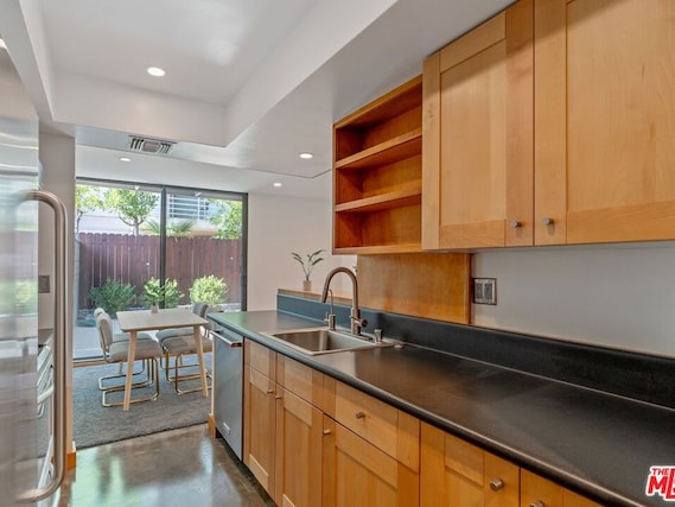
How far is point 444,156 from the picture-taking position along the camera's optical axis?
156cm

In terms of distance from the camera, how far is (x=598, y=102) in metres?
1.08

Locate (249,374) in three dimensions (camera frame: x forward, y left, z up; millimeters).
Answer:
(2338, 534, -733)

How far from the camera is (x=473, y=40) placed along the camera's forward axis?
144 cm

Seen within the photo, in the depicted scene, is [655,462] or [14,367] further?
[655,462]

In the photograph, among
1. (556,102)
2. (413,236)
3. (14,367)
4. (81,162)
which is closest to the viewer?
(14,367)

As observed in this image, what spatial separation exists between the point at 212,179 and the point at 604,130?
4408mm

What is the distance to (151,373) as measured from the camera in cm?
414

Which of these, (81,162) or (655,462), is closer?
(655,462)

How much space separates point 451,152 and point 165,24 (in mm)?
1564

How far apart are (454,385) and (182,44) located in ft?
7.08

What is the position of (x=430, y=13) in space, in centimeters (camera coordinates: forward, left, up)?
(136, -32, 83)

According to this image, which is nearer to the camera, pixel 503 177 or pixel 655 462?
pixel 655 462

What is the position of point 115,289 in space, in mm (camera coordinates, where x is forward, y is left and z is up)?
(4926, 2870, -461)

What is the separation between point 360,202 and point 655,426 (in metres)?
1.50

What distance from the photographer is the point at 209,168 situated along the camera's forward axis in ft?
13.7

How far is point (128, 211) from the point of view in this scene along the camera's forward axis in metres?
5.04

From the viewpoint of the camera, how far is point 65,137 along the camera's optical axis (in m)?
2.62

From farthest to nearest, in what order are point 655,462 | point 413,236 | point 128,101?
point 128,101, point 413,236, point 655,462

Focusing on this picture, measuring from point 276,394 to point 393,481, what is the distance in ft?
2.88

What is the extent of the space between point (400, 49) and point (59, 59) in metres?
2.02

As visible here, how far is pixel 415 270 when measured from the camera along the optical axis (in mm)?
2069

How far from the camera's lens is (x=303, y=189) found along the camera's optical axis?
5.50 metres
